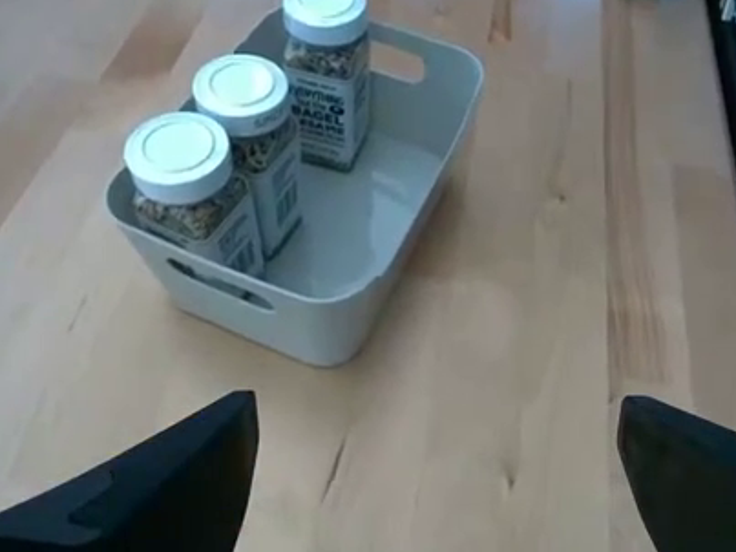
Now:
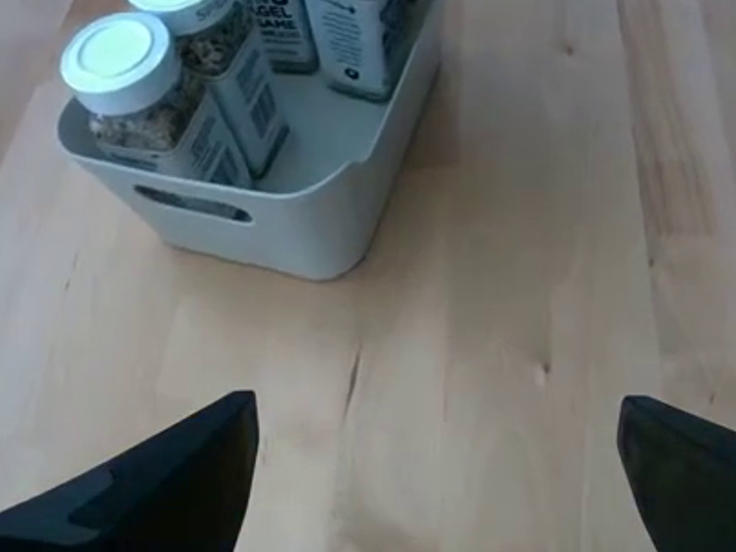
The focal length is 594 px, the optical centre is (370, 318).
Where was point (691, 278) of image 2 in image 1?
hidden
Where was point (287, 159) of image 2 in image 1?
[296, 248]
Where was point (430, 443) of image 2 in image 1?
[398, 535]
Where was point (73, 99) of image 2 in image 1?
[125, 173]
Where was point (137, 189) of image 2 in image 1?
[168, 260]
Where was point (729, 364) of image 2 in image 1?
hidden
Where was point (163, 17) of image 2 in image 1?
[223, 121]
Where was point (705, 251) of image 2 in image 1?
[656, 396]
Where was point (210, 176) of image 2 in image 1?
[231, 261]
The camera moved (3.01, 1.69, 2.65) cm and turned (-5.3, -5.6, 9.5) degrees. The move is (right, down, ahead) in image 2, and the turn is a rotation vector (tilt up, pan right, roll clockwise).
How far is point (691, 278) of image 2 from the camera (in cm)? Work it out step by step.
Same point in image 1: hidden, so can't triangulate
Depth ~ 28.0 cm
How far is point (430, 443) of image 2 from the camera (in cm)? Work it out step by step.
Same point in image 1: (398, 535)
Lens distortion: small
With the camera's turn undone = (398, 535) rotated by (5.3, 5.6, -9.5) degrees = (485, 465)
Parallax in x = 485 - 430 = 55 px
Pixels from centre = 485 - 370 = 115 px
Depth = (focal length * move right - pixels from centre * move ahead) / parallax = (594 * 3.01 - 115 * 2.65) / 55 = (1787.94 - 304.75) / 55 = 1483.19 / 55 = 27.0 cm
